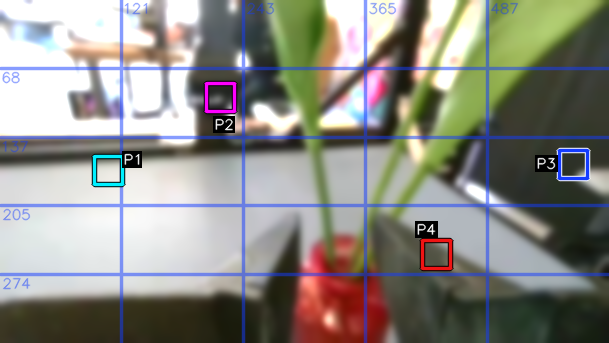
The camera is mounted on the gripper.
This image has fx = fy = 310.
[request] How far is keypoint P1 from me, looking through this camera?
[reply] The picture puts keypoint P1 at a depth of 44.3 centimeters.
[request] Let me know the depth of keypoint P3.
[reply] Keypoint P3 is at a depth of 182.6 centimeters.
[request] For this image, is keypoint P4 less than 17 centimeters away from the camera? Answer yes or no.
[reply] yes
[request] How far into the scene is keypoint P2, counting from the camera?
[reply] Keypoint P2 appears at a camera distance of 50.6 centimeters.
